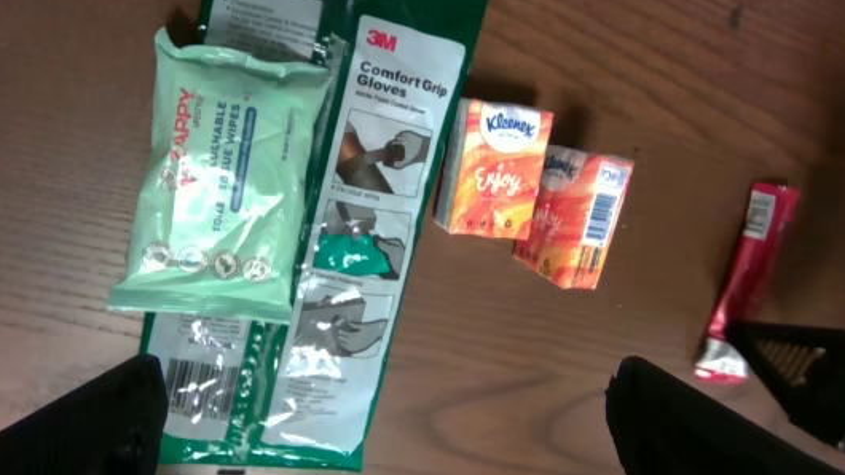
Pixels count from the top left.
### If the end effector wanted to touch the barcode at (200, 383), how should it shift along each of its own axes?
3.8 in to the left / 5.3 in down / 5.2 in forward

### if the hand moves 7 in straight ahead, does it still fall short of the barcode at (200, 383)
no

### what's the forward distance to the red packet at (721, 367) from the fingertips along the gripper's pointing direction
about 9.3 in

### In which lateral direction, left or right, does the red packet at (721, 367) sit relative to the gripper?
right

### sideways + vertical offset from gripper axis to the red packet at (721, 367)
10.5 in to the right / 8.7 in down

